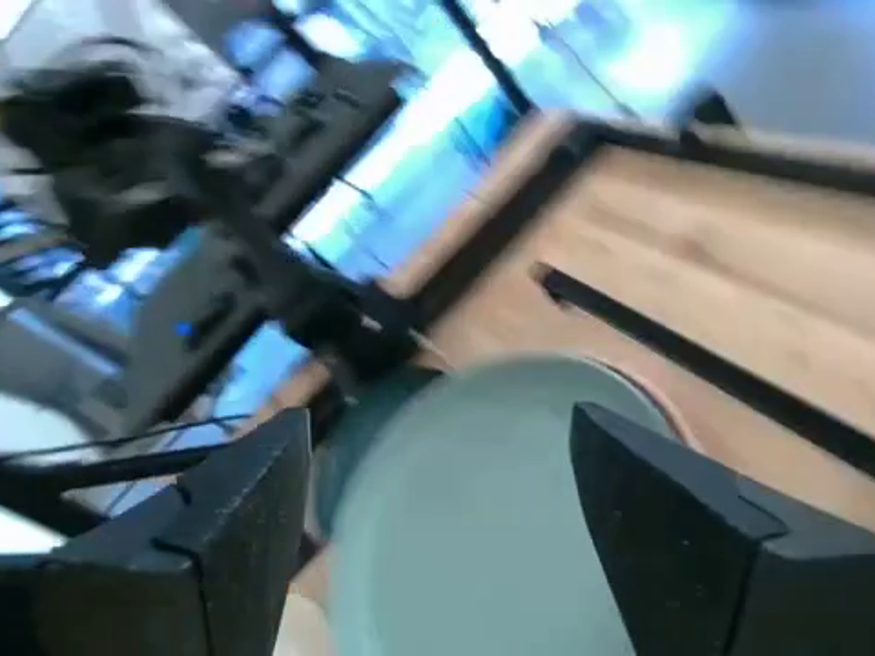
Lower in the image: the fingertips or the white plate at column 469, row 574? the white plate at column 469, row 574
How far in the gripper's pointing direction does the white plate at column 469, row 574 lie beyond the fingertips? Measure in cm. 13.3 cm
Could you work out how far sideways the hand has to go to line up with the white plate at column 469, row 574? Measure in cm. 3.0 cm right
